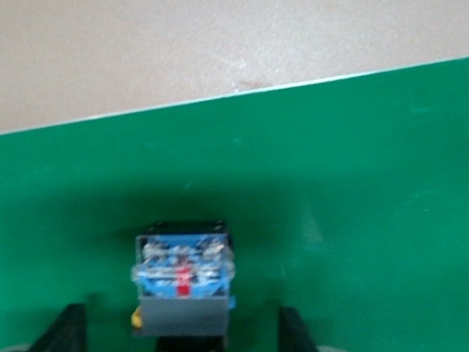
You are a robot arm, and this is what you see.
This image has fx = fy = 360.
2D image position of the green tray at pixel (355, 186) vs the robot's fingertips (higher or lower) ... higher
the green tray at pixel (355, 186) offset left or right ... right: 7.0cm
